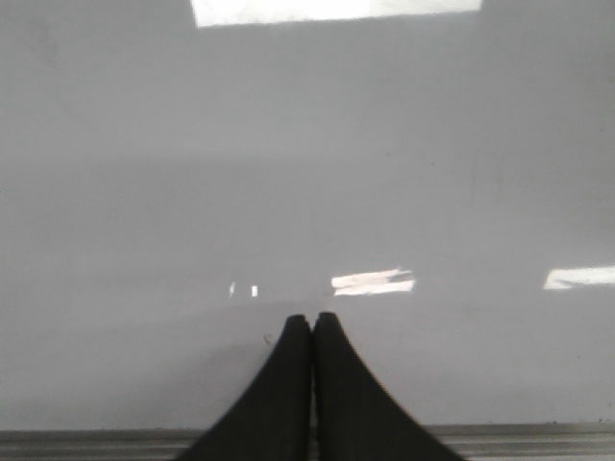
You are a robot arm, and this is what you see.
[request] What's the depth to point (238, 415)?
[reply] 72mm
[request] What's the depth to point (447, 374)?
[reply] 146mm
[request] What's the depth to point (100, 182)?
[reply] 148mm
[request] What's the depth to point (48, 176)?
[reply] 148mm
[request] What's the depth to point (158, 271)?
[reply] 147mm
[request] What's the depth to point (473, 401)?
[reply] 144mm
